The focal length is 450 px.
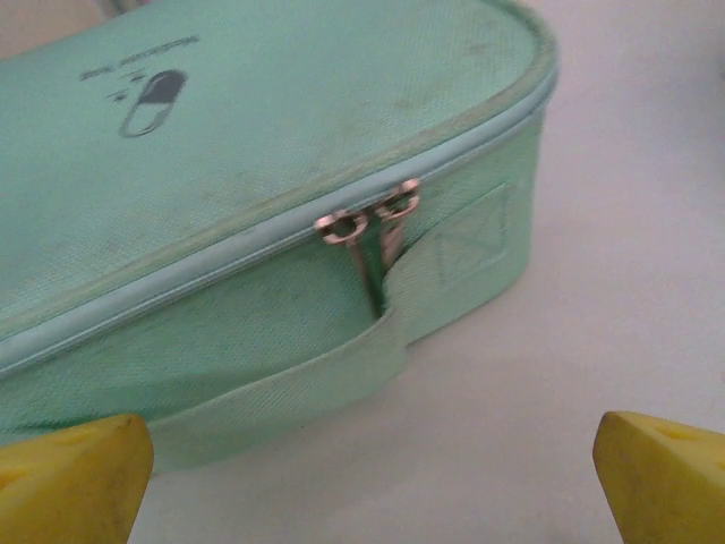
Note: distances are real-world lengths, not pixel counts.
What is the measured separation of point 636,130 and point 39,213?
0.26m

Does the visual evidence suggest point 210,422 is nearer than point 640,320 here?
Yes

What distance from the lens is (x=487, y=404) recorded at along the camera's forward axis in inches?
6.16

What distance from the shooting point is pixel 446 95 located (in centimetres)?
12.1

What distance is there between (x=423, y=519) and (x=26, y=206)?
6.37 inches

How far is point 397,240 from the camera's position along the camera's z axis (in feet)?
0.39

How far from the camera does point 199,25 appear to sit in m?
0.20

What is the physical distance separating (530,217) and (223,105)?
4.68 inches

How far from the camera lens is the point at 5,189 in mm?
153

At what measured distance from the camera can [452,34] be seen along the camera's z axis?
14.1cm

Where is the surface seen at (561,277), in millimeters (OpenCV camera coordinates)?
(81, 2, 182)

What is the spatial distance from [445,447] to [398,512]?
0.085 feet

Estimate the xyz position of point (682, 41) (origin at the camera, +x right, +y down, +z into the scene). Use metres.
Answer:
(0.193, -0.139, 0.267)

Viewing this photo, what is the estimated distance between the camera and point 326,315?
12.5 cm

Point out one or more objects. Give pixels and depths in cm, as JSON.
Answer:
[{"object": "mint case", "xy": [227, 170], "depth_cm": 12.9}]

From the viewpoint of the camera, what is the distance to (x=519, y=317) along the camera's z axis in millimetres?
175

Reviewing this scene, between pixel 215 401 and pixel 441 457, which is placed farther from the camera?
pixel 441 457
